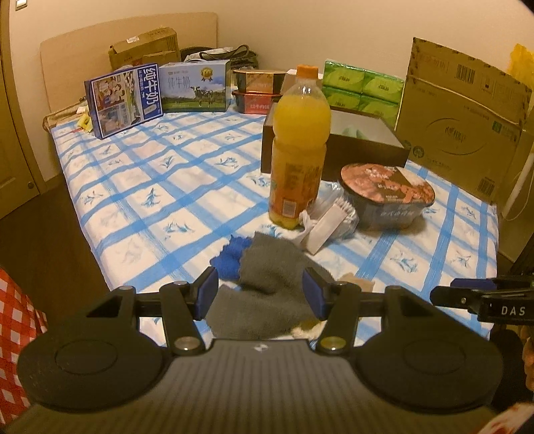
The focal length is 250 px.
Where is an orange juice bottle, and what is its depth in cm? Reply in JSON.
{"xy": [301, 118], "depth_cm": 32.3}
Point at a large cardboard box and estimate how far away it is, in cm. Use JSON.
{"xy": [128, 51], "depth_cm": 106.9}
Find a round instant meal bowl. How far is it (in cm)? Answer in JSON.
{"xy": [386, 196], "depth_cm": 38.0}
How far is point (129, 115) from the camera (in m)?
0.772
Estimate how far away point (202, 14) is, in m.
1.423
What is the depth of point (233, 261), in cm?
34.5
